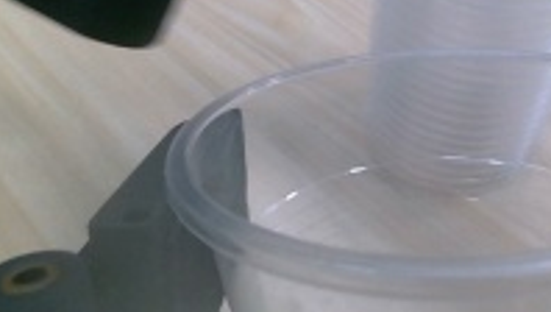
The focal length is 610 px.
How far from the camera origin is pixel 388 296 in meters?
0.059

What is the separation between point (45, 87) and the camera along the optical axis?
0.261 meters

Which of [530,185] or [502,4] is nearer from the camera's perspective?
[530,185]

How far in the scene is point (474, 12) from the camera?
16.1 cm

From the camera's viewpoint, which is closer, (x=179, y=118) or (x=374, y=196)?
(x=374, y=196)

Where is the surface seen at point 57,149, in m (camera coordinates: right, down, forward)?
(-0.079, -0.003, 0.238)

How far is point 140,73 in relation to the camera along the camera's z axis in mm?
266

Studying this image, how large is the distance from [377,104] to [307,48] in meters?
0.154

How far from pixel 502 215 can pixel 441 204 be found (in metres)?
0.015

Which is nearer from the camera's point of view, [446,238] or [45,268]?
[45,268]

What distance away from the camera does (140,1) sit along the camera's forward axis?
3.71 inches

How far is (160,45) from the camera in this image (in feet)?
0.917

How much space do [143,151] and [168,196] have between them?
0.161 metres

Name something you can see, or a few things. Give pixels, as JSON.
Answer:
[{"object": "single cup", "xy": [457, 240]}]

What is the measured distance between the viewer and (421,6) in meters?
0.174

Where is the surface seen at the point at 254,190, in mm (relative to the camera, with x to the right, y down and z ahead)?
(-3, 6, 112)

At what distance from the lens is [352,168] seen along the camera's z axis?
0.436 ft

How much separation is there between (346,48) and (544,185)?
16.3cm
